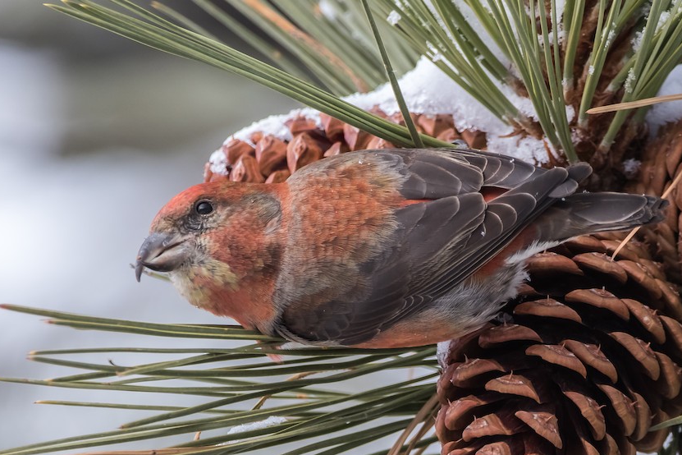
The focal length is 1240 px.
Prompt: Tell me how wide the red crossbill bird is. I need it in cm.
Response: 5.8

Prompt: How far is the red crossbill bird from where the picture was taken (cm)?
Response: 37.1

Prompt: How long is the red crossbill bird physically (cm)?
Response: 15.6

